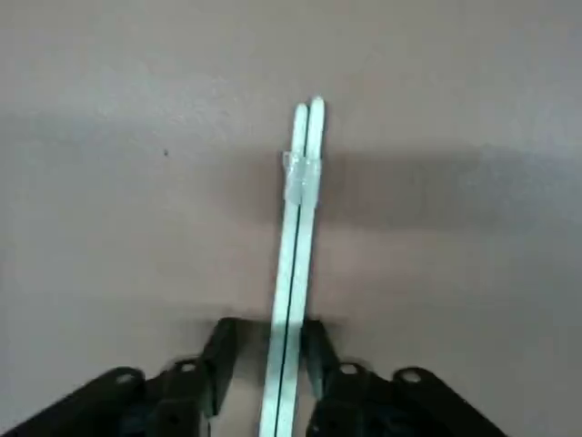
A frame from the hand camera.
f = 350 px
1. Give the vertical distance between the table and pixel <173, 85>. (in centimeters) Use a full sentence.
Measured up from the table, pixel <173, 85> is at 0.0cm.
